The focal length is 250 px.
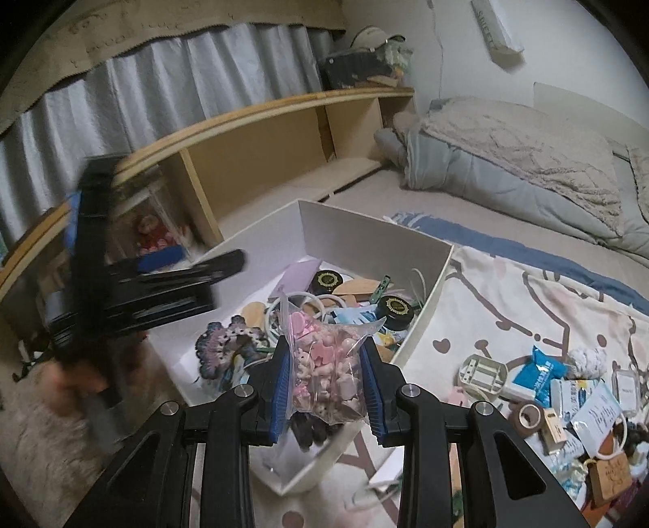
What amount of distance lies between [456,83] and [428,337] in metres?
1.05

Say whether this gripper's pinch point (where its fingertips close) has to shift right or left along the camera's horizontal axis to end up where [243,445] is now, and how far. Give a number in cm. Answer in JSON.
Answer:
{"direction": "left", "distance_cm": 2.5}

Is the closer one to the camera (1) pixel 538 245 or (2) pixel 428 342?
(2) pixel 428 342

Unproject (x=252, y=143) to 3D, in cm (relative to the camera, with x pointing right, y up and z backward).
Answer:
(-23.7, 43.5, -69.7)

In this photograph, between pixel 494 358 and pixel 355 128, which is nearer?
pixel 494 358

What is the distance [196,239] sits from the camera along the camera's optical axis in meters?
0.55

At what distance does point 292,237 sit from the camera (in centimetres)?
42.4

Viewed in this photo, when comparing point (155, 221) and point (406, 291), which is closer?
point (406, 291)

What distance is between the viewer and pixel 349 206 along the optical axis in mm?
636

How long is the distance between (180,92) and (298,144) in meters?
0.47

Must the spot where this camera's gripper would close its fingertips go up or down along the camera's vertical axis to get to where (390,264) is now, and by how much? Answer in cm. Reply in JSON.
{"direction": "up", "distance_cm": 5.9}

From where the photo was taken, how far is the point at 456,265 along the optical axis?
1.239 ft

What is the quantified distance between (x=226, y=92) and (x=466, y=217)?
2.639ft

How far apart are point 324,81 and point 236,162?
590 millimetres

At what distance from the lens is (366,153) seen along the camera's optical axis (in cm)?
87.6

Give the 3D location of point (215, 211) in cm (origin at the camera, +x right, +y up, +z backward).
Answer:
(-33.6, 20.8, -69.1)

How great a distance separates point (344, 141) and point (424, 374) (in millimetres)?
921

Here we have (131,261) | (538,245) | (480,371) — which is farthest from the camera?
(538,245)

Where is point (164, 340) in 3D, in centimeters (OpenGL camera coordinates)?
(-21.8, -8.2, -28.0)

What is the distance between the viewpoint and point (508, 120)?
489 millimetres

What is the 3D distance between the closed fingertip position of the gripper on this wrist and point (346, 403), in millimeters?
32

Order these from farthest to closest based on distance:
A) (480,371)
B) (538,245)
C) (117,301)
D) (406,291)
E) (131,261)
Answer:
(538,245), (406,291), (480,371), (131,261), (117,301)

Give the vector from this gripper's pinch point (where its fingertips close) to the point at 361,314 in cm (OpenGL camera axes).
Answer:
(4.1, -0.6, -17.2)

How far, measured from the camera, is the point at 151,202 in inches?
15.49

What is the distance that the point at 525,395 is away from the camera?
0.19 metres

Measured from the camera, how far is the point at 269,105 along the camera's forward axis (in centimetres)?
44.6

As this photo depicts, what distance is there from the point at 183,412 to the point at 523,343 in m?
0.38
